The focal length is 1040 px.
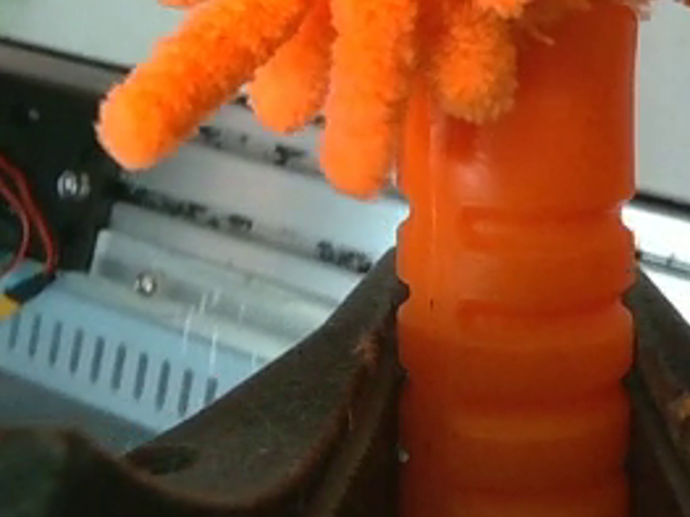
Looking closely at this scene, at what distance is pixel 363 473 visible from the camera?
0.083m

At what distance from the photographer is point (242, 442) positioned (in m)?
0.085

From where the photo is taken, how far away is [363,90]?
86 mm

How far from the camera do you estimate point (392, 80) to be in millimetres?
86

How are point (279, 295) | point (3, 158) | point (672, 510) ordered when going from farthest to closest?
point (3, 158) > point (279, 295) > point (672, 510)

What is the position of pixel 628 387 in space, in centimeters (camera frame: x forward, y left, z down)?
(10.1, -2.8, 1.3)

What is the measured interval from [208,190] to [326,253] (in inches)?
2.21

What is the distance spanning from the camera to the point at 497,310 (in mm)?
102

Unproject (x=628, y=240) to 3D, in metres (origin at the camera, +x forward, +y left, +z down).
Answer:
(0.106, -0.030, -0.002)

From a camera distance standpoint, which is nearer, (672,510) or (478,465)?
(672,510)

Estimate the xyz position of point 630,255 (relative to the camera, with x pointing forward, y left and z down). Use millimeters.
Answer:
(106, -30, 0)

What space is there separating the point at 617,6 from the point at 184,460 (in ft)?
0.188

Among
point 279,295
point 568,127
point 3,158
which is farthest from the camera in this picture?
point 3,158

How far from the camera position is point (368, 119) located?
0.087 m

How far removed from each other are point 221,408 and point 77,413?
0.363 metres

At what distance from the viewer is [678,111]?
12.48 inches

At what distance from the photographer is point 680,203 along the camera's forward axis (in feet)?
1.058

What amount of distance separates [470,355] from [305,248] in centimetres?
29.0

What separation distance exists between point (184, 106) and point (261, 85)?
0.013 meters

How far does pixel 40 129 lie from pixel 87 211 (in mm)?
39

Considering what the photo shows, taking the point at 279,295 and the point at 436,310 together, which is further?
the point at 279,295

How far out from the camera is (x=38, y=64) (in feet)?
1.476
